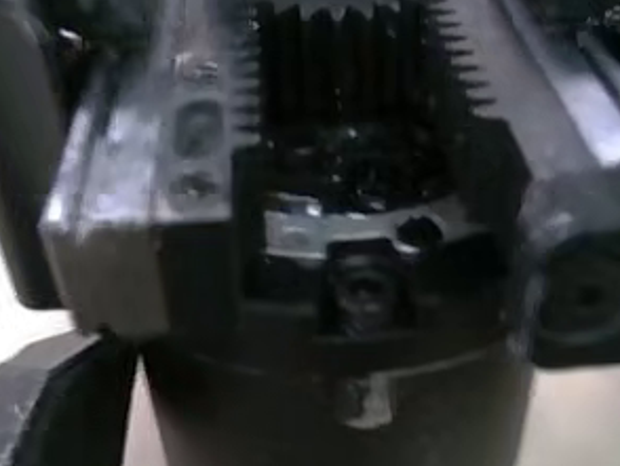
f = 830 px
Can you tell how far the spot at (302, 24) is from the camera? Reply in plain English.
I'd estimate 8.1 cm.
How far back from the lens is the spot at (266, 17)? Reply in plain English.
Looks like 8.3 cm.
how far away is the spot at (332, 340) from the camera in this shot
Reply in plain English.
About 6.7 cm.
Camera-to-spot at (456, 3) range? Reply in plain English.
Roughly 7.3 cm.
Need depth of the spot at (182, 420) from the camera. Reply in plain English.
8.7 cm, roughly.
